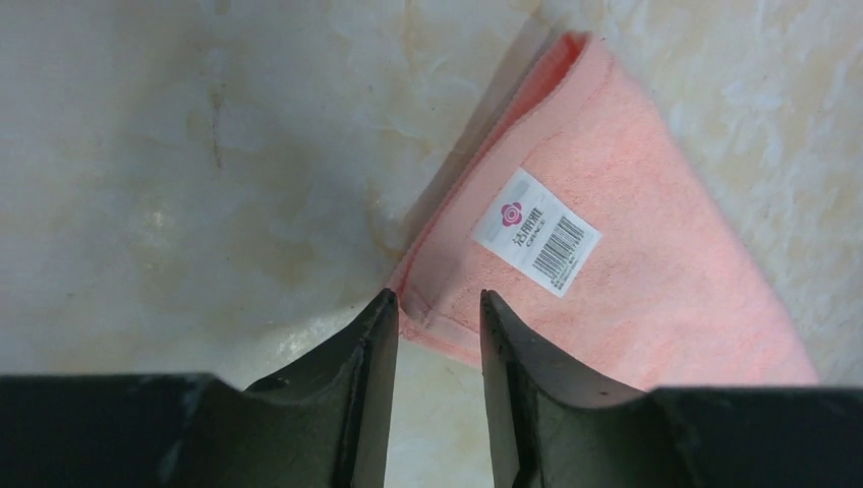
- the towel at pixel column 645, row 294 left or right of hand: right
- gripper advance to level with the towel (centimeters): 3.9
